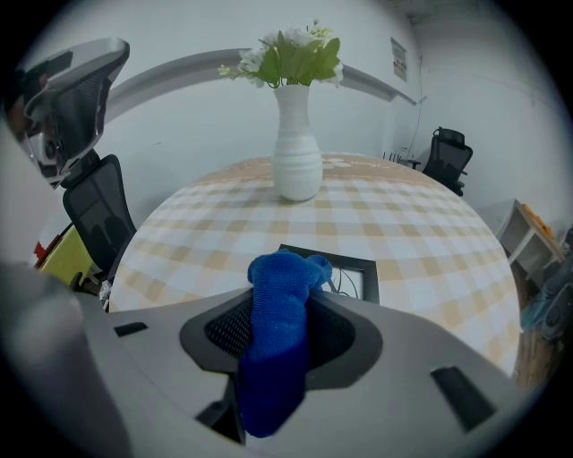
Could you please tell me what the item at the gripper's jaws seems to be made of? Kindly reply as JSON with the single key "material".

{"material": "soft fabric"}

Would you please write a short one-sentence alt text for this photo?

A wrist-camera view of a white vase of flowers on a checked tablecloth, with a soft blue item at the gripper.

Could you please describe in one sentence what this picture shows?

A gripper with a soft blue item at its jaws is in front of a round table with a checked cloth, a white vase of flowers and a dark-framed object, with office chairs in the background.

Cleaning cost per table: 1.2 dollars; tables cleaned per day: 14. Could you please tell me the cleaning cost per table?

1.2 dollars

Please verify whether the lens is less than 6 inches from the cloth at pixel x=278, y=322.

yes

